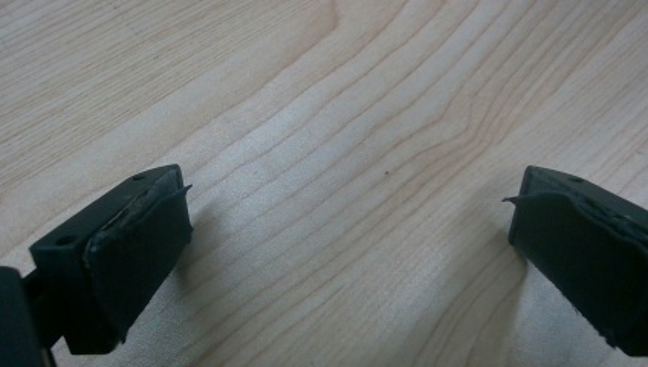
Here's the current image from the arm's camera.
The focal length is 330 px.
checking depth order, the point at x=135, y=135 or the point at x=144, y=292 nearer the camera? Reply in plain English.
I'd say the point at x=144, y=292.
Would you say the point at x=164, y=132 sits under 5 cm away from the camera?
nope
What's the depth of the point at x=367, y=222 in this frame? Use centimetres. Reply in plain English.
Roughly 10 cm from the viewpoint.
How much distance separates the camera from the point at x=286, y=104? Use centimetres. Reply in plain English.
Its depth is about 11 cm.
